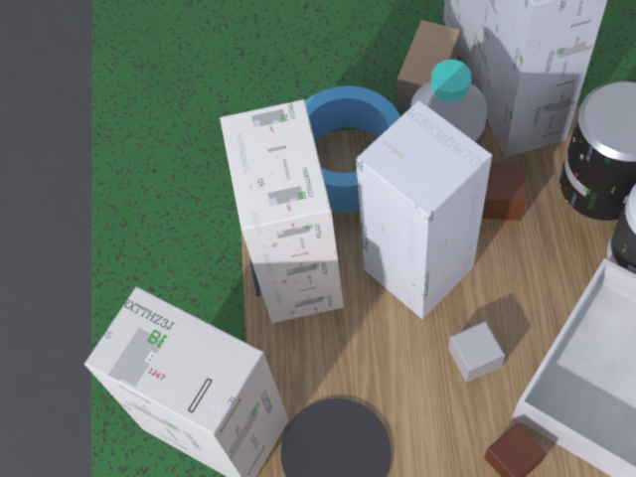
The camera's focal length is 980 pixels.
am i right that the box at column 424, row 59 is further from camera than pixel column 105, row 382 Yes
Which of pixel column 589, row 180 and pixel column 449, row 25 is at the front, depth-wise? Pixel column 589, row 180
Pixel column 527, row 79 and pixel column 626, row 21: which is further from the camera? Pixel column 626, row 21
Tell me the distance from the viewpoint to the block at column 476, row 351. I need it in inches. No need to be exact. 30 in
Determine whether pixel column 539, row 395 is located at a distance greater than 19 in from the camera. Yes
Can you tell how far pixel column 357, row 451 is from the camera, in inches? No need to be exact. 30 in
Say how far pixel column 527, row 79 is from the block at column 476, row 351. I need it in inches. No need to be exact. 9 in
